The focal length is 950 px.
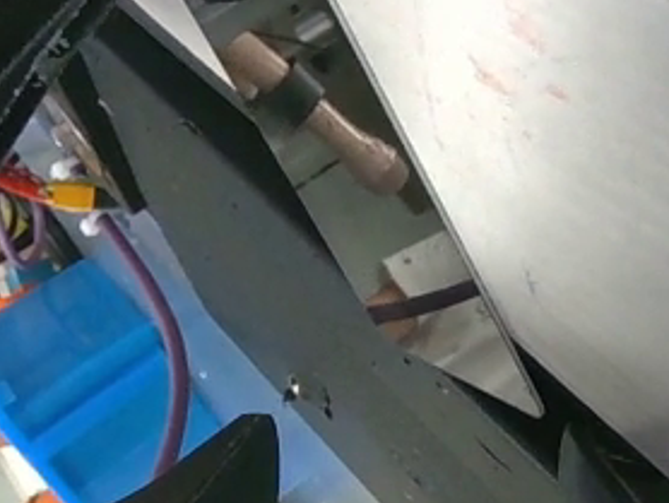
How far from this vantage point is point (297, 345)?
0.251 meters

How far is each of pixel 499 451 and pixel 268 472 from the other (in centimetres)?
4.5

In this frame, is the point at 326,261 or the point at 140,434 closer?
the point at 326,261

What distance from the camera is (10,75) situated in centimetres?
12.4

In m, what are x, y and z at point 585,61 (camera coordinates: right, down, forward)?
(0.021, -0.016, 0.077)

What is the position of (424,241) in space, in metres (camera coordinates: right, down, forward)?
(0.013, -0.001, 0.134)

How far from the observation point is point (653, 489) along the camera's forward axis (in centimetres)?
10.3

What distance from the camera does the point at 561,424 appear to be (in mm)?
136

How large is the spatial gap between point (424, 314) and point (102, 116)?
16.3 cm

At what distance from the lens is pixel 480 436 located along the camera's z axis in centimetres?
16.6

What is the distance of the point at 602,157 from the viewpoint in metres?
0.083

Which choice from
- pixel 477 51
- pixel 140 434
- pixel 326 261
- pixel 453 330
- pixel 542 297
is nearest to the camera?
pixel 477 51

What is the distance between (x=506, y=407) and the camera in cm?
15.0

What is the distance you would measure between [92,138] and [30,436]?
37.1 centimetres

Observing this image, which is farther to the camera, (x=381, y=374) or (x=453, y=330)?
(x=381, y=374)

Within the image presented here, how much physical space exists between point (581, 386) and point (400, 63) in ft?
0.151

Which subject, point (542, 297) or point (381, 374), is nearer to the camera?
point (542, 297)

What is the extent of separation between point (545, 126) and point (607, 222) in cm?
1.1

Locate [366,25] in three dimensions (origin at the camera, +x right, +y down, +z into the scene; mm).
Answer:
(4, -25, 109)

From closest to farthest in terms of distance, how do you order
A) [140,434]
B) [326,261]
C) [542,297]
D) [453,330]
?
[542,297] → [453,330] → [326,261] → [140,434]

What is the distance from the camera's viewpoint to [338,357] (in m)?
0.222

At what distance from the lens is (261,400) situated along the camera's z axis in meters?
0.422
